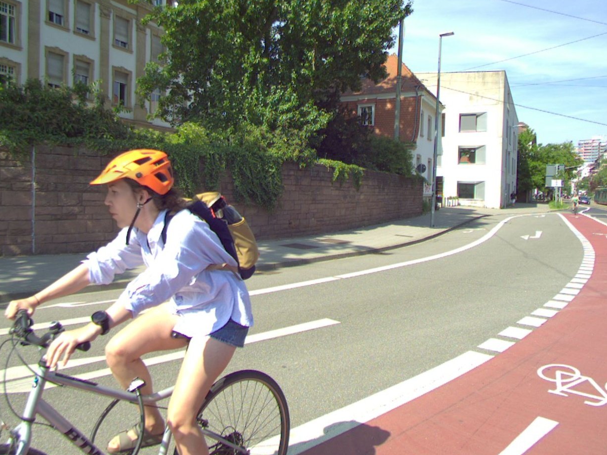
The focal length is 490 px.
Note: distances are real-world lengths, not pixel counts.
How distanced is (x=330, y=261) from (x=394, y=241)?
4572mm

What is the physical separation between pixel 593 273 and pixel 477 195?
44764 millimetres

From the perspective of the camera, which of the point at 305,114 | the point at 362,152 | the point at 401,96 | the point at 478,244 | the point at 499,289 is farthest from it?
the point at 401,96

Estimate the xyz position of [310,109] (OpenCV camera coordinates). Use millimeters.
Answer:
(296, -4647, 20104)

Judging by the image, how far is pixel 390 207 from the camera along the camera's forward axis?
24.9 metres

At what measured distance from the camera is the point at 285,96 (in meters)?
19.2

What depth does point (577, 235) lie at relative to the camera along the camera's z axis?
2023 cm

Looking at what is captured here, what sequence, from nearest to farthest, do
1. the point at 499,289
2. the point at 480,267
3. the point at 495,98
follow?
the point at 499,289
the point at 480,267
the point at 495,98

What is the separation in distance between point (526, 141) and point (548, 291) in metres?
79.5

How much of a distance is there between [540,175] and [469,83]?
32656 mm

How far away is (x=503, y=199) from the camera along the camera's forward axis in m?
52.2

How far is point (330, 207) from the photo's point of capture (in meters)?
17.9

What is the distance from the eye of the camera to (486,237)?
62.4ft

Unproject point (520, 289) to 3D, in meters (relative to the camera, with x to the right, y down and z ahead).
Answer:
(3.53, 0.97, 8.58)

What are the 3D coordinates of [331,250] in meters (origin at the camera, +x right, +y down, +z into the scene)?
(0.72, 0.57, 13.28)

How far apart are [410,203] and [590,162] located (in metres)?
64.3

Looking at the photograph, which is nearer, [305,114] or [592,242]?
[592,242]

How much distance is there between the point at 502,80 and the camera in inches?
2025

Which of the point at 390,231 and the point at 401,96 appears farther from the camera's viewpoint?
the point at 401,96

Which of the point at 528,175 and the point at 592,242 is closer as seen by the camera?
the point at 592,242

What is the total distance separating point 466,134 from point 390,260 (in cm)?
4460

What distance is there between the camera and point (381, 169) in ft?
79.7

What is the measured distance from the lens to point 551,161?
8082 centimetres
